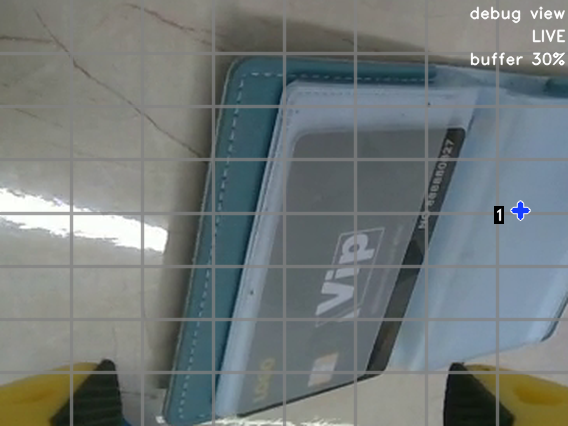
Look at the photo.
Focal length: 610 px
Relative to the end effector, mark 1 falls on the right.
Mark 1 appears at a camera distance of 18.5 cm.
